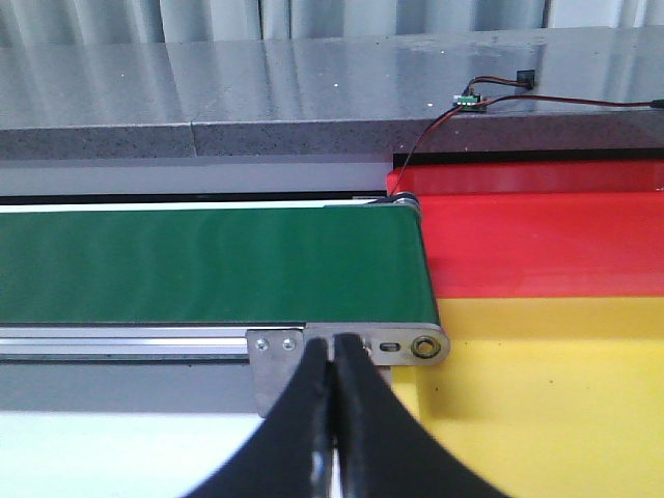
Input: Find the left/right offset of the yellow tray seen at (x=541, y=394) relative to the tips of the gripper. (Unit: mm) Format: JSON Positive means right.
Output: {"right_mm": 129}
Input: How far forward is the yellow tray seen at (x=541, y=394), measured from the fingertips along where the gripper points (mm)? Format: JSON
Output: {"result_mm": 172}
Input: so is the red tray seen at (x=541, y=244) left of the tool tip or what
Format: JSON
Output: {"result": false}
